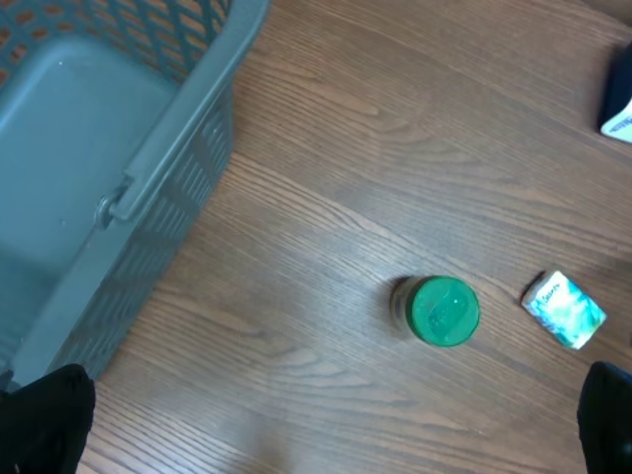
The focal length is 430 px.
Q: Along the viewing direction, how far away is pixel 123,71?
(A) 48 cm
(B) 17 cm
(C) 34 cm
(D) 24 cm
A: (A)
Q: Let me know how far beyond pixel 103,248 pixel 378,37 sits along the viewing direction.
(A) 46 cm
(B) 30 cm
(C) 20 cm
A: (B)
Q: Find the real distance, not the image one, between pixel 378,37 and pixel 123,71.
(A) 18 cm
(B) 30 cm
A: (B)
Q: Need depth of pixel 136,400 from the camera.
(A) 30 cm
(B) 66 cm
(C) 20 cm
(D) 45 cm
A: (D)
